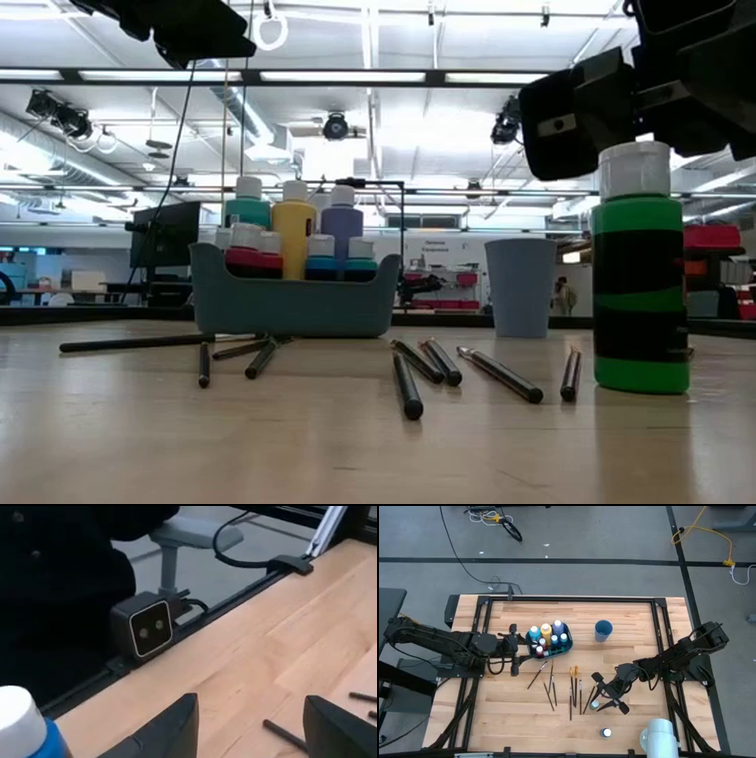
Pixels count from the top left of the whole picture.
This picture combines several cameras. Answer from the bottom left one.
Laterally, the blue paint bottle near <12, 738> lies away from the gripper tips by 9 centimeters left.
